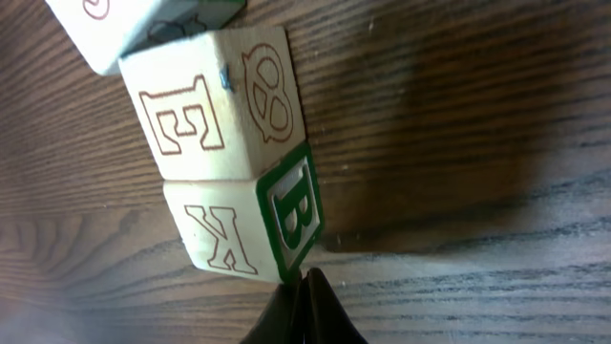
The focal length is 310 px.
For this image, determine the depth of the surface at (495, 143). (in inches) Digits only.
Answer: 2.8
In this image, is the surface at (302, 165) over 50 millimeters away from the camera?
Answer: yes
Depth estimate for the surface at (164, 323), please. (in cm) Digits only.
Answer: 18.1
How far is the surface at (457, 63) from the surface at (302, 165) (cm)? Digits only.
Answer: 4.5
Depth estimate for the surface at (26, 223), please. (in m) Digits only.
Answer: 0.206
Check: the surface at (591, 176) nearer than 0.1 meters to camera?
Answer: yes
